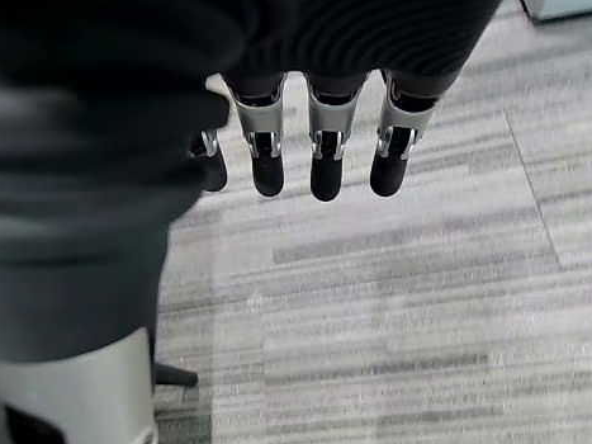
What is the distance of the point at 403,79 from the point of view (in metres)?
0.112

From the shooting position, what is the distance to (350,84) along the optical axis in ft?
0.436

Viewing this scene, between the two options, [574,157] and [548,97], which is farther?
[548,97]

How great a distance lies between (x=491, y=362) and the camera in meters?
0.542

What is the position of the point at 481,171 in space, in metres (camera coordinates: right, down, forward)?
(0.310, -0.083, 0.681)

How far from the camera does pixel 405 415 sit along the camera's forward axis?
532 millimetres

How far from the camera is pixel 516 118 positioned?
0.712 meters

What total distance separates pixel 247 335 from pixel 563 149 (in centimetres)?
60.1

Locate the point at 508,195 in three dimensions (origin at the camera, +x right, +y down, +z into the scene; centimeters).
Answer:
(34.4, -4.1, 65.1)

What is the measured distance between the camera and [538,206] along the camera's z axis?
0.633 metres

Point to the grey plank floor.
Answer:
(422, 368)

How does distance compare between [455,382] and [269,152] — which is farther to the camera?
[455,382]

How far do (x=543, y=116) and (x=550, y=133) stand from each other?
0.038 metres

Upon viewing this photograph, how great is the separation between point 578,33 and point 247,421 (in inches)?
35.14

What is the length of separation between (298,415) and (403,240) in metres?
0.323

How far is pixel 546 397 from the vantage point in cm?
50.7

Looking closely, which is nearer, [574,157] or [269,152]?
[269,152]

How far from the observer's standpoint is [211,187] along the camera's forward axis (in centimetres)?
16.8
